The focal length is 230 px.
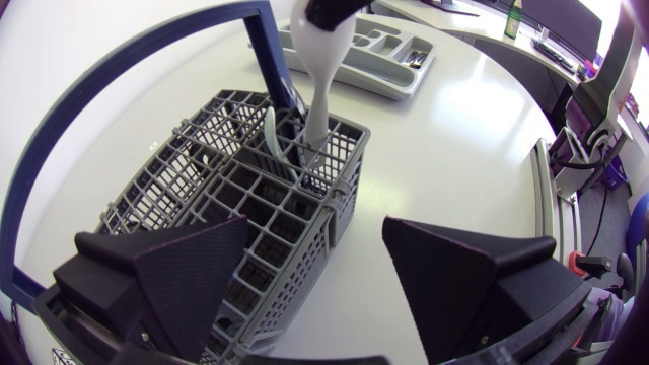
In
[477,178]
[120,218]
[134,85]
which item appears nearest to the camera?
[120,218]

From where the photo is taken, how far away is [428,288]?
61mm

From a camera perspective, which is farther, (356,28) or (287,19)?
(287,19)

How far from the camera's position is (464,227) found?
0.713ft

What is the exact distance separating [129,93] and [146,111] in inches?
5.32

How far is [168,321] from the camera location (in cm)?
4.2

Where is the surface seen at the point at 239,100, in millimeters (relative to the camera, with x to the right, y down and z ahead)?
(-69, -59, 197)

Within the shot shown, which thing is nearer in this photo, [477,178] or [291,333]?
[291,333]

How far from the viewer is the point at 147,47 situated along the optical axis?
2.48 inches

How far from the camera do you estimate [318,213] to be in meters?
0.121

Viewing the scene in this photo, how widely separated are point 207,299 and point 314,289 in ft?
0.511

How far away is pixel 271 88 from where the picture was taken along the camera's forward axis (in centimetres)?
15.9

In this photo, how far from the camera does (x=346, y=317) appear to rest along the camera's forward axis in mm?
178

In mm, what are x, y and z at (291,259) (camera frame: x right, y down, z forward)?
(-12, 46, 107)

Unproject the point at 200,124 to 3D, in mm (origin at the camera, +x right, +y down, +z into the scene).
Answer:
(-101, -36, 182)

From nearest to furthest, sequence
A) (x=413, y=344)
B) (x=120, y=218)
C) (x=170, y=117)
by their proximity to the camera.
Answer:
(x=120, y=218)
(x=413, y=344)
(x=170, y=117)

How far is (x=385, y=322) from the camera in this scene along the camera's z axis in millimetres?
170

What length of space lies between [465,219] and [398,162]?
11.4cm

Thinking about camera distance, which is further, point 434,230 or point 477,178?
point 477,178

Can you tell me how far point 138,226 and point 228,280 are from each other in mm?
90

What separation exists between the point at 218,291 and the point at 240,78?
0.462 m

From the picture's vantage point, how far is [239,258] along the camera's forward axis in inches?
3.86

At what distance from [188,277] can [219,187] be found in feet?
0.269
